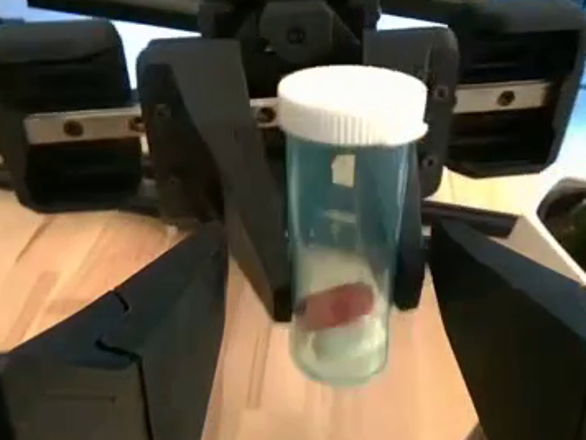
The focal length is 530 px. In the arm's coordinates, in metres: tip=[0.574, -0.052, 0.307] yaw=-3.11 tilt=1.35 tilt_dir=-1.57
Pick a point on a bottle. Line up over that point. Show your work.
Bottle: at (351, 233)
Spot straight below the gripper: (339, 239)
Error right in the picture ≈ 0.000 m
Error up in the picture ≈ -0.009 m
Picture right, in the arm's axes = (cos(yaw), sin(yaw)) = (cos(-3.11), sin(-3.11)) = (-1.000, -0.032)
Picture up, in the arm's axes = (-sin(yaw), cos(yaw)) = (0.032, -1.000)
Move = error right × picture right + error up × picture up = 0.000 × (-1.000, -0.032) + (-0.009) × (0.032, -1.000) = (0.000, 0.009) m
Goal = tip + move = (0.574, -0.052) + (0.000, 0.009) = (0.574, -0.043) m
Length of the move = √(0.000² + 0.009²) = 0.009 m
Lined up before moving (within 0.02 m)? 0.009 < 0.02, so yes
